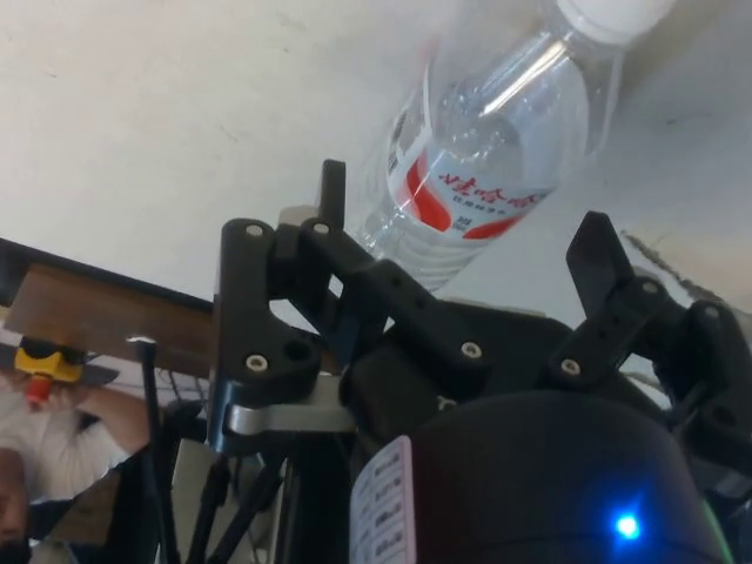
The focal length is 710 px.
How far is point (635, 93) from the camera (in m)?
0.288
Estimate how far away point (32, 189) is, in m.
0.470
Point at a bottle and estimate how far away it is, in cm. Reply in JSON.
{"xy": [494, 153], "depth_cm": 23.7}
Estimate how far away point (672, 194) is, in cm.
35.4
